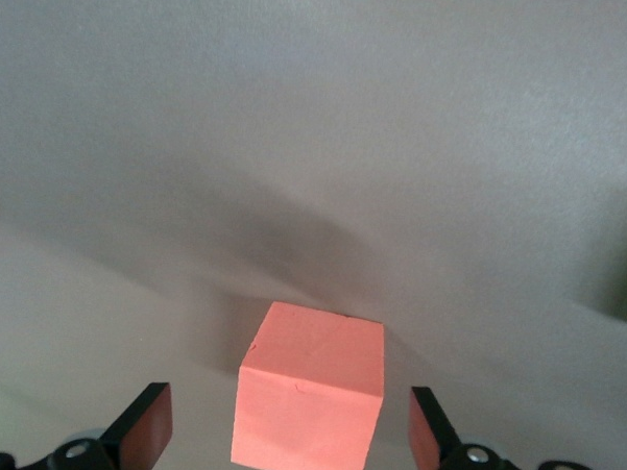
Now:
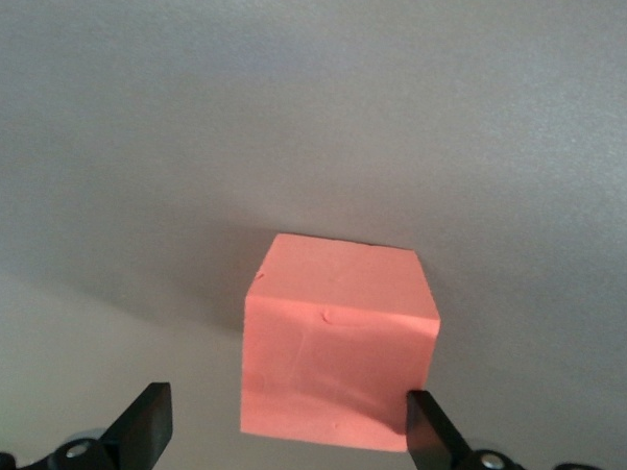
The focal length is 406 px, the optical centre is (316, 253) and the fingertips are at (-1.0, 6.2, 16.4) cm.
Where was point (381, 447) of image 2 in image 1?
out of view
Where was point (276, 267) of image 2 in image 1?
[267, 338]
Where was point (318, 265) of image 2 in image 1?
[300, 337]
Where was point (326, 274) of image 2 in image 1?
[304, 347]
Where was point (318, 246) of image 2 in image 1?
[304, 317]
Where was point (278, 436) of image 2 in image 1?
[259, 467]
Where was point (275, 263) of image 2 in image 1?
[267, 334]
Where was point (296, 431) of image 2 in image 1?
[274, 466]
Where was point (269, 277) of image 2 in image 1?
[260, 349]
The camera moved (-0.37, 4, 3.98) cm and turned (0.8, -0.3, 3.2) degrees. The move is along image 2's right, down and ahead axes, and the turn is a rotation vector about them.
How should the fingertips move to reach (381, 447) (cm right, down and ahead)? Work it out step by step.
In image 1: out of view, so can't triangulate
Depth: about 14.8 cm
Right of the camera = (x - centre x) * depth / focal length = (381 - 316) * 14.8 / 406 = 2.4 cm
Down from the camera = (y - centre y) * depth / focal length = (447 - 253) * 14.8 / 406 = 7.1 cm
From the fingertips = (right, down, depth) - fingertips = (2.4, 7.1, 14.8) - (-1.0, 6.2, 16.4) = (3.4, 0.9, -1.6) cm
If I closed now, would that point be between the fingertips? maybe
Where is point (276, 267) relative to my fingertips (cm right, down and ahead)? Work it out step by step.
In image 1: (267, 338)
Lens distortion: small
Without the rotation = (267, 338) rotated by (-0.8, 0.3, -3.2) degrees = (274, 346)
Disparity in y = 346 - 267 = 79 px
Pixels from centre = 346 - 253 = 93 px
Depth = (focal length * move down - pixels from centre * move ahead) / disparity = (406 * 4 - 93 * 3.98) / 79 = (1624 - 370.14) / 79 = 1253.86 / 79 = 15.9 cm
Right of the camera = (x - centre x) * depth / focal length = (276 - 316) * 15.9 / 406 = -1.6 cm
Down from the camera = (y - centre y) * depth / focal length = (267 - 253) * 15.9 / 406 = 0.5 cm
From the fingertips = (right, down, depth) - fingertips = (-1.6, 0.5, 15.9) - (-1.0, 6.2, 16.4) = (-0.6, -5.7, -0.5) cm
If I closed now, would that point be between the fingertips? no
